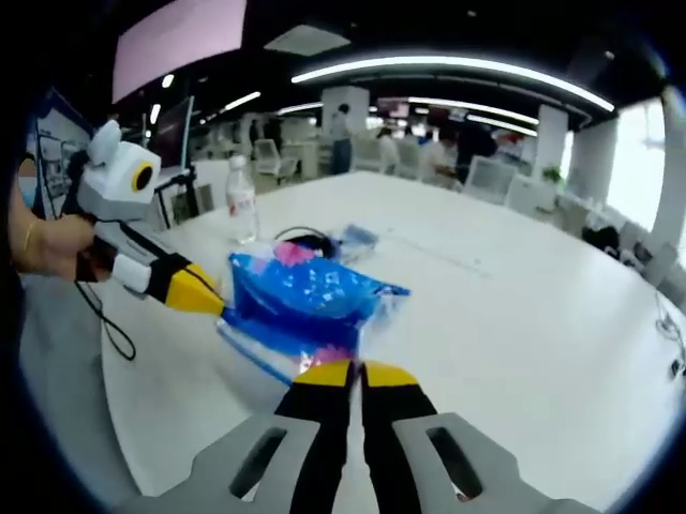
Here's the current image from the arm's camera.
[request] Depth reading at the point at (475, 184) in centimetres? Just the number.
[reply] 177.0
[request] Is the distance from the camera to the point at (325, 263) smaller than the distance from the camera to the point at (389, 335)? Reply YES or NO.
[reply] YES
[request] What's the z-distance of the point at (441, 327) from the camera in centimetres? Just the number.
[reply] 26.2
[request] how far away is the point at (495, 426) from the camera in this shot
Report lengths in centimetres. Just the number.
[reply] 14.2
